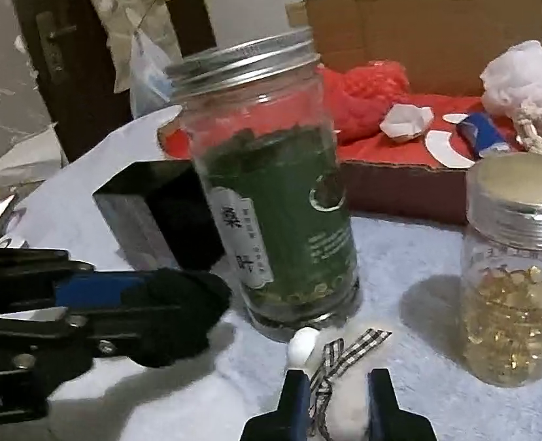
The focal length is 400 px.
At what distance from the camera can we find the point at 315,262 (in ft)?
0.517

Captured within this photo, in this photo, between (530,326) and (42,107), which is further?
(42,107)

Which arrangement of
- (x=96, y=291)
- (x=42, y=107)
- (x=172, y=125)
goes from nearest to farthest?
(x=96, y=291)
(x=172, y=125)
(x=42, y=107)

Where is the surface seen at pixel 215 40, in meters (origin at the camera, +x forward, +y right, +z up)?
(1.670, -0.268, 0.805)

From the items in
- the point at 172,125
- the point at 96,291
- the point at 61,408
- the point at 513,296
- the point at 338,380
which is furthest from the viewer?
the point at 172,125

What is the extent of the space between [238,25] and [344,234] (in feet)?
5.400

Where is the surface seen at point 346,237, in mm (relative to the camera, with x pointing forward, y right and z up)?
(165, 31, -7)

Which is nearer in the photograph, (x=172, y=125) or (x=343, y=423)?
(x=343, y=423)

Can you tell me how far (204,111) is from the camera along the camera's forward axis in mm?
135

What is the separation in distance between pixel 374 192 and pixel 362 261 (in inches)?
1.72

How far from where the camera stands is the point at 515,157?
0.115 metres

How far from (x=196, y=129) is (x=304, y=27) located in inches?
2.13

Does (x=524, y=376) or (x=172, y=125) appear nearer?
(x=524, y=376)

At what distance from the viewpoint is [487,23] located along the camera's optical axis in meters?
0.340

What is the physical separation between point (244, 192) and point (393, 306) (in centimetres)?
8.9

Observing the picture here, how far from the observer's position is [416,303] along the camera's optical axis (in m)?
0.174

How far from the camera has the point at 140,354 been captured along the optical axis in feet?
0.445

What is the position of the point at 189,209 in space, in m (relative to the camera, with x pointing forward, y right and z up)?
(0.234, -0.048, 0.007)

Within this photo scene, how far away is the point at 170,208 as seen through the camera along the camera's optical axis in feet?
0.735

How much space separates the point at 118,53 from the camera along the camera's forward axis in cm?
126.8

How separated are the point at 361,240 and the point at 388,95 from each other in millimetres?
215

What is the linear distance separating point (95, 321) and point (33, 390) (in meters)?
0.036

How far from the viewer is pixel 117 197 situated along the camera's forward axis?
9.10 inches
